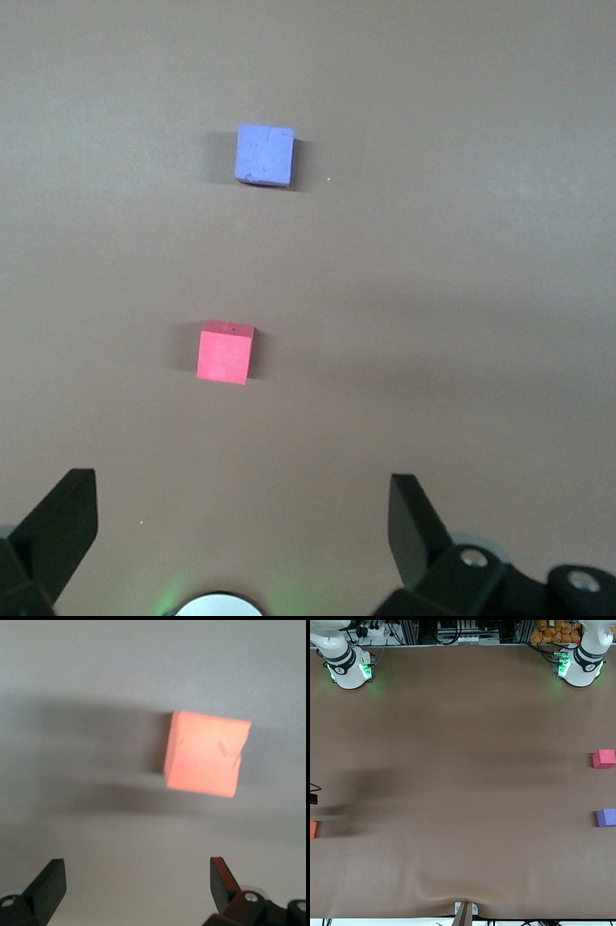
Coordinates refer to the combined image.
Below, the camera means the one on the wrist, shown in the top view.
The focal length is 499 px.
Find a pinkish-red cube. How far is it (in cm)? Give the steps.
Position in the image: (225, 354)
Opposite edges: (197, 348), (252, 356)
Size in the image = sqrt((252 - 197)^2 + (356 - 348)^2) = 56 px
Actual size: about 6.5 cm
Distance = focal length * actual size / size in the image = 499 * 6.5 / 56 = 57.9 cm
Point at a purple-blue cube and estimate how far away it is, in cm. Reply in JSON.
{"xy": [265, 156], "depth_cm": 54.9}
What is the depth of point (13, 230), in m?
0.623
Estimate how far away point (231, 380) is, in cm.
60.0
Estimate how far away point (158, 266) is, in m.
0.632
